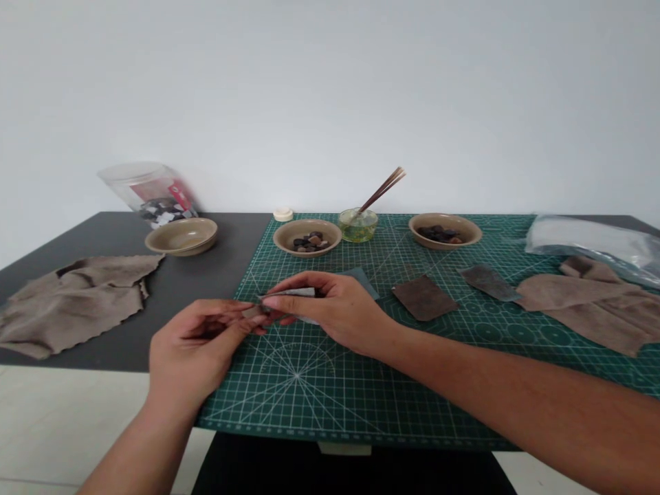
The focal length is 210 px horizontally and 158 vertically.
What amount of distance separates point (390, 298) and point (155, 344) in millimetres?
263

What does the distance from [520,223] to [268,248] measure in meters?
0.51

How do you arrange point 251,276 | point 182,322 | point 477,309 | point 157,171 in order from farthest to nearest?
point 157,171 → point 251,276 → point 477,309 → point 182,322

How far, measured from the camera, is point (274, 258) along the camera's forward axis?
370 millimetres

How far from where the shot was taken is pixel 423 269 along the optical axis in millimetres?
347

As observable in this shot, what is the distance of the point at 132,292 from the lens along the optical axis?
0.30 metres

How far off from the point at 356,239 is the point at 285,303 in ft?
0.75

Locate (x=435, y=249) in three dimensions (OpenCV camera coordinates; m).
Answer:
(0.183, 0.006, 0.380)

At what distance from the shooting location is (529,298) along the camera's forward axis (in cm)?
28.4

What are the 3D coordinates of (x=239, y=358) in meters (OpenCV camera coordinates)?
(-0.103, 0.167, 0.237)

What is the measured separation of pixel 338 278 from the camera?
220mm

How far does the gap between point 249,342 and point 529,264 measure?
44.5 cm

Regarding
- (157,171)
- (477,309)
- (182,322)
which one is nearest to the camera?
(182,322)

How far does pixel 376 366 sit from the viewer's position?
0.765ft

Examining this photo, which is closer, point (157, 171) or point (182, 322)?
point (182, 322)

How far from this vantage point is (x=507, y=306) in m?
0.29

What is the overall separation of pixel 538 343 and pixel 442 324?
101 millimetres

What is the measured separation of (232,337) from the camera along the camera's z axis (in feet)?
0.63

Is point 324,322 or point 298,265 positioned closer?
point 324,322

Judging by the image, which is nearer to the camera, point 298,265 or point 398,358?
point 398,358

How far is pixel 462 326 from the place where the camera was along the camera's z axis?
0.27 metres

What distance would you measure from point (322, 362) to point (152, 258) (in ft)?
1.20

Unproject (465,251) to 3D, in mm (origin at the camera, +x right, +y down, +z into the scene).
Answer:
(235, 8, 382)
